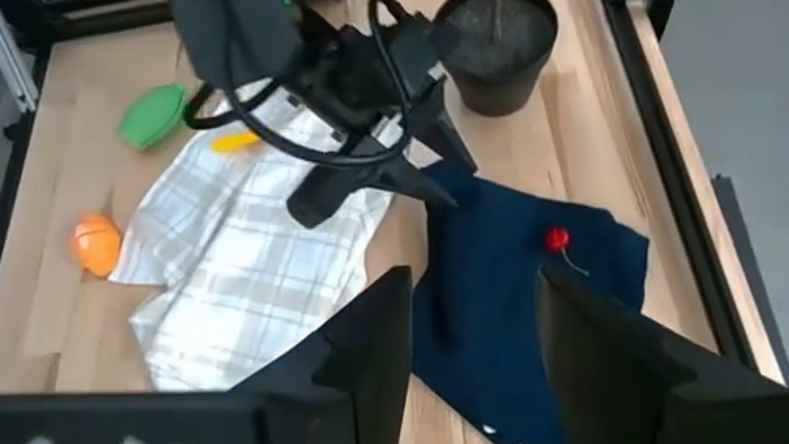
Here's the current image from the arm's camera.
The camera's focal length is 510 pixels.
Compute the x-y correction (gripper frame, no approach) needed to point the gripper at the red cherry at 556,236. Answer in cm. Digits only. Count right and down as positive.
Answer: (10.6, 14.8)
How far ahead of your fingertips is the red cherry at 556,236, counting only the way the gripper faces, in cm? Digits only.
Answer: 34.3
